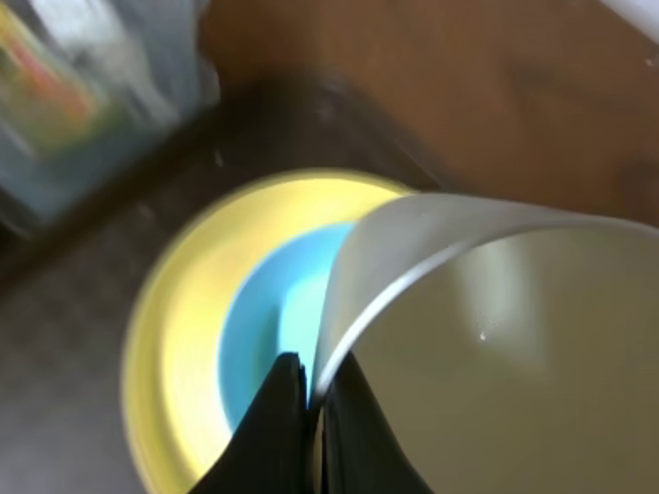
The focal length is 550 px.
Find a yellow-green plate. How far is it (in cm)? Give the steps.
Pixel: (300, 201)
Endpoints: (128, 443), (323, 170)
Span in pixels = sqrt((323 - 128)^2 + (443 - 170)^2) = 335 px
True span: about 15.7 cm
Depth = focal length * true span / span in pixels = 550 * 15.7 / 335 = 25.8 cm
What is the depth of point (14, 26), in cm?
30.5
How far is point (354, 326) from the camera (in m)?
0.081
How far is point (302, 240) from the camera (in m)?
0.243
